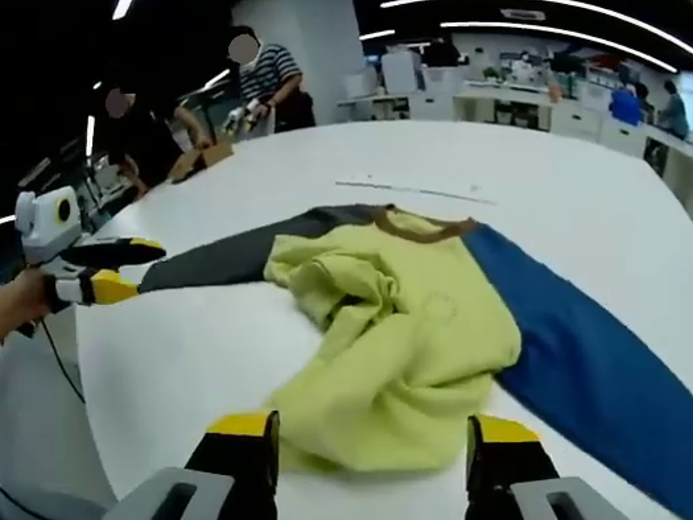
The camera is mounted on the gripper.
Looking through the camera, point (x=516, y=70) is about 3131 mm away.
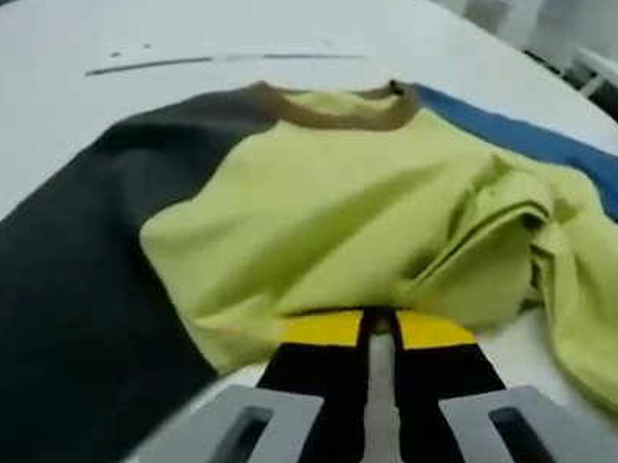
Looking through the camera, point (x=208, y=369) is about 106 mm away.
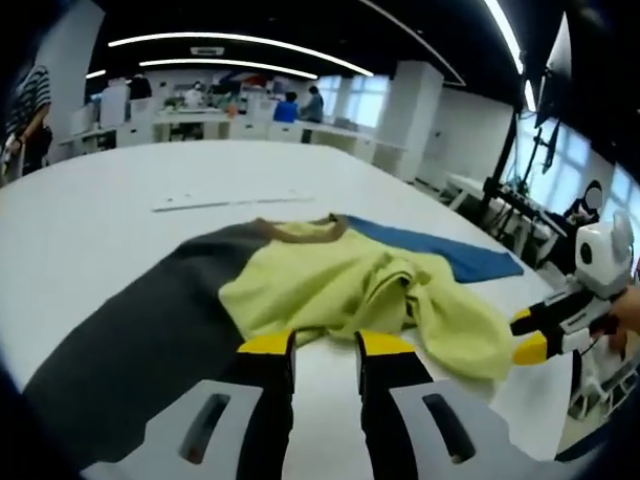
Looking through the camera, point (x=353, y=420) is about 110 mm away.
